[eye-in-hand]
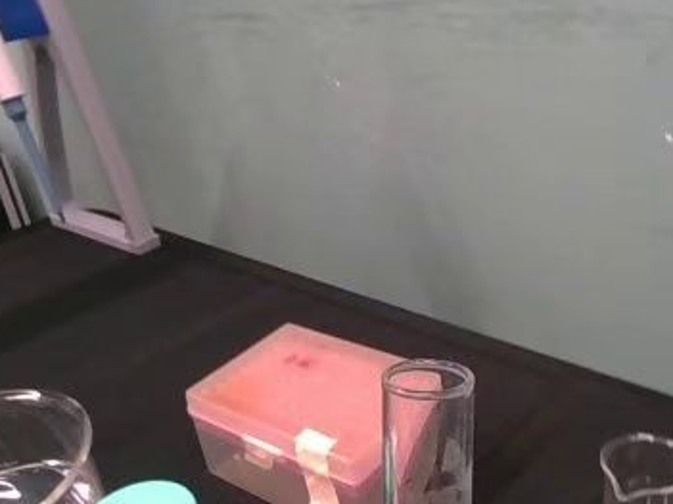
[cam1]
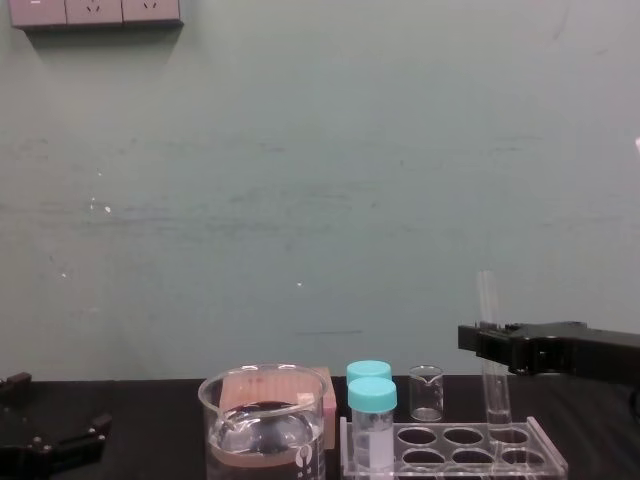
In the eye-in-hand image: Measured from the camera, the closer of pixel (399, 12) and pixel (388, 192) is pixel (399, 12).
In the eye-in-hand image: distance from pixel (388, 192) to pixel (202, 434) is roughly 57.0 cm
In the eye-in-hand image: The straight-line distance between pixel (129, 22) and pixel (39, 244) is 52.3 cm.
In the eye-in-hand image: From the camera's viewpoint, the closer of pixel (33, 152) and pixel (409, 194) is pixel (33, 152).
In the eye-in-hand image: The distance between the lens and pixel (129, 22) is 117.9 cm.
